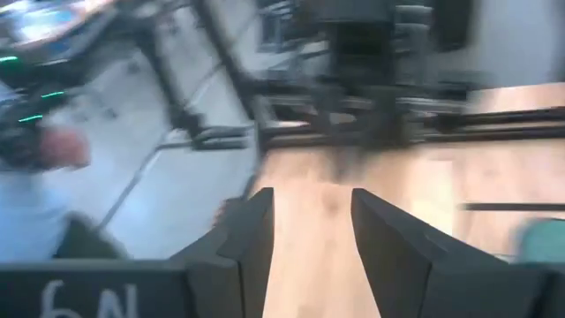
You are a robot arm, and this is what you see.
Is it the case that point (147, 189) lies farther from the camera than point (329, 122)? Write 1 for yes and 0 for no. 1
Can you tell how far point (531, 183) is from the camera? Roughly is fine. From the viewpoint of this photo, point (531, 183) is 57cm away.
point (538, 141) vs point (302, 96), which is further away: In terms of distance to the camera, between point (538, 141) and point (302, 96) the larger belongs to point (538, 141).
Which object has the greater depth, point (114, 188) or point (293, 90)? Comparing point (114, 188) with point (293, 90), the object at greater depth is point (114, 188).
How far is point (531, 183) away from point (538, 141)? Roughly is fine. Going straight from point (531, 183) to point (538, 141) covers 13cm.
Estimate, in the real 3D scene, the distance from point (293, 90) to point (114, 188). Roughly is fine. Point (293, 90) and point (114, 188) sit about 259cm from each other.
